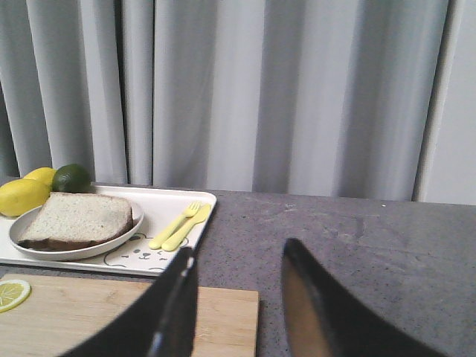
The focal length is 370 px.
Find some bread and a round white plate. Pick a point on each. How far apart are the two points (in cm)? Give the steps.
Bread: pixel (73, 221), depth ≈ 54.8 cm
Round white plate: pixel (24, 221), depth ≈ 58.6 cm
Difference in the image plane ≈ 9.4 cm
Depth difference = 58.6 - 54.8 = 3.8 cm
Total distance = √(difference in the image plane² + depth difference²) = √(9.4² + 3.8²) = 10.1 cm
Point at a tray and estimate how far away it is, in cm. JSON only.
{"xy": [132, 258], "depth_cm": 53.6}
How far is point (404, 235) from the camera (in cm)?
61.0
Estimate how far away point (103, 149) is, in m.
0.791
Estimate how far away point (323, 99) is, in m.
0.722
